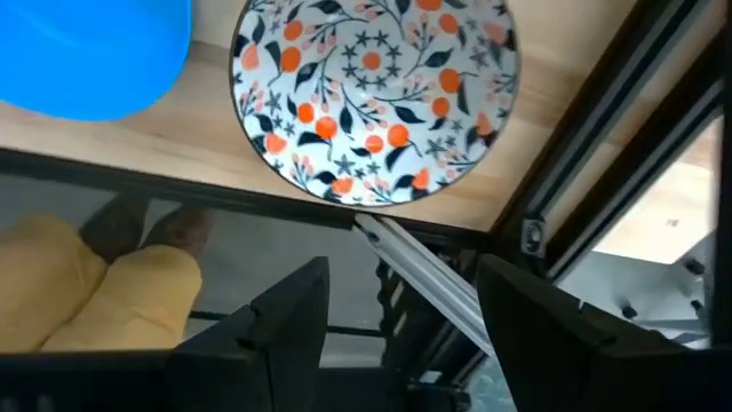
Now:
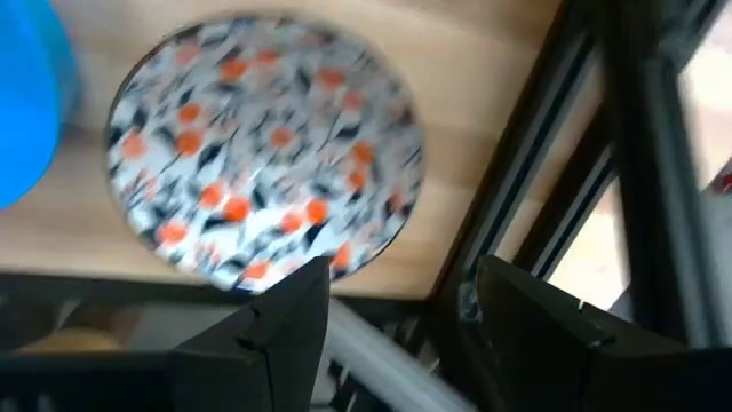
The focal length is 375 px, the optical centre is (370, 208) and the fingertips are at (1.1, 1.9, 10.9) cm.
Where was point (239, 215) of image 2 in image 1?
[329, 132]
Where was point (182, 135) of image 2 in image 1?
[285, 52]
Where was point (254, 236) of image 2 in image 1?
[342, 153]
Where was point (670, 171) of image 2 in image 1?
out of view
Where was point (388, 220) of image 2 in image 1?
[471, 146]
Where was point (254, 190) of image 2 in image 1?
[342, 111]
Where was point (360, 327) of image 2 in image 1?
[421, 255]
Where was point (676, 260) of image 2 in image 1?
out of view
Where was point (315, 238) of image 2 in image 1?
[397, 159]
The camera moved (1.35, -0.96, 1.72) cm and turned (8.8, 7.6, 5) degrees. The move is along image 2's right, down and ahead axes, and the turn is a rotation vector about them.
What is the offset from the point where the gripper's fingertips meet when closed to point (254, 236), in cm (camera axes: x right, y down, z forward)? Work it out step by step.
In image 1: (342, 153)
Lens distortion: small
Without the rotation = (342, 153) rotated by (-8.8, -7.6, -5) degrees = (289, 215)
Disparity in x = 289 − 254 = 35 px
Pixels from centre = 289 − 370 = -81 px
Depth = (focal length × move right − pixels from centre × move ahead) / disparity = (375 × 1.35 − (-81) × 1.72) / 35 = (506.25 − (-139.32)) / 35 = 645.57 / 35 = 18.4 cm
Right of the camera = (x − centre x) × depth / focal length = (254 − 370) × 18.4 / 375 = -5.7 cm
Down from the camera = (y − centre y) × depth / focal length = (236 − 208) × 18.4 / 375 = 1.4 cm
Offset = (right, down, depth) − fingertips = (-5.7, 1.4, 18.4) − (1.1, 1.9, 10.9) = (-6.8, -0.5, 7.5) cm
Between the fingers? no
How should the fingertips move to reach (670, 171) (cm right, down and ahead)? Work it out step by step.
In image 1: out of view, so can't triangulate
Depth ≈ 12.7 cm
Right of the camera = (x − centre x) × depth / focal length = (670 − 370) × 12.7 / 375 = 10.2 cm
Down from the camera = (y − centre y) × depth / focal length = (171 − 208) × 12.7 / 375 = -1.3 cm
Offset = (right, down, depth) − fingertips = (10.2, -1.3, 12.7) − (1.1, 1.9, 10.9) = (9.1, -3.2, 1.8) cm
Between the fingers? no
